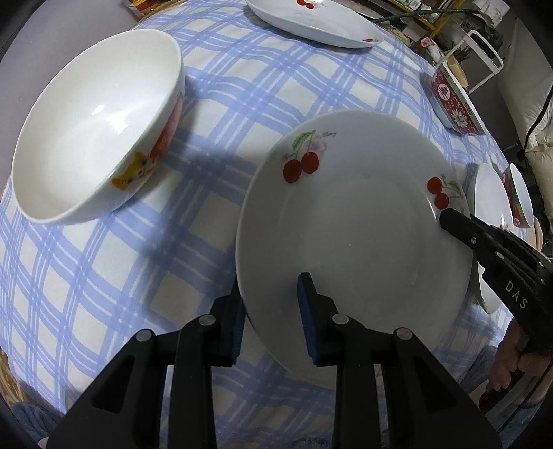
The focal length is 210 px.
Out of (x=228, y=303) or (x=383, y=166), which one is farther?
(x=383, y=166)

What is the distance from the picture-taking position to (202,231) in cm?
12.5

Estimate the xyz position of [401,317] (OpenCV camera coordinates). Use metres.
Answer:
(0.097, 0.070, 0.129)

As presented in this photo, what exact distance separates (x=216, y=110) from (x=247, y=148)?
0.131ft

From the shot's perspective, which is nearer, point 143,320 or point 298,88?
point 143,320

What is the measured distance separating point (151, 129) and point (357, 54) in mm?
248

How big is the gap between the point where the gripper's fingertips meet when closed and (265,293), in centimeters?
2.6

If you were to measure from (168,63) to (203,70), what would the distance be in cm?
6.1

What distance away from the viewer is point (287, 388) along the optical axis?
4.58 inches

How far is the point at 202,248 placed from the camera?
0.124 meters

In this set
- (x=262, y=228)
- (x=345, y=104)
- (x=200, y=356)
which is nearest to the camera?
(x=200, y=356)

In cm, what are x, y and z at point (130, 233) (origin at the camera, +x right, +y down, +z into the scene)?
(-9.2, 0.5, 11.5)

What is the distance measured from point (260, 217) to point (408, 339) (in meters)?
0.091

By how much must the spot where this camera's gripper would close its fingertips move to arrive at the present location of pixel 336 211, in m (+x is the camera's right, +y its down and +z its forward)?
(0.042, -0.044, 0.006)

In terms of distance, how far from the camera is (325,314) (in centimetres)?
8.3

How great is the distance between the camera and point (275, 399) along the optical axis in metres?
0.114

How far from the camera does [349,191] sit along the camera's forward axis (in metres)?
0.140

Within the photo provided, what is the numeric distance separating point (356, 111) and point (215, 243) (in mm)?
124

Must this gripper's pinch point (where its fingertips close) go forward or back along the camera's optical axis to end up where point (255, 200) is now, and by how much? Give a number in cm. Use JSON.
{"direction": "back", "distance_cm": 2.1}

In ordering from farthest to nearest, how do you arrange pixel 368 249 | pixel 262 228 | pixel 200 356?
pixel 368 249 → pixel 262 228 → pixel 200 356

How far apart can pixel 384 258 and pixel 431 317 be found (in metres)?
0.067

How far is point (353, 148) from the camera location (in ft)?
0.433

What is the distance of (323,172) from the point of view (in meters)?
0.134

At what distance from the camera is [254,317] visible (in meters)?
0.095

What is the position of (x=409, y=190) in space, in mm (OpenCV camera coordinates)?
(108, -28, 144)

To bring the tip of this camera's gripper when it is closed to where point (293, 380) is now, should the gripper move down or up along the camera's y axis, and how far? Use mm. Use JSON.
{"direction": "down", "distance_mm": 72}
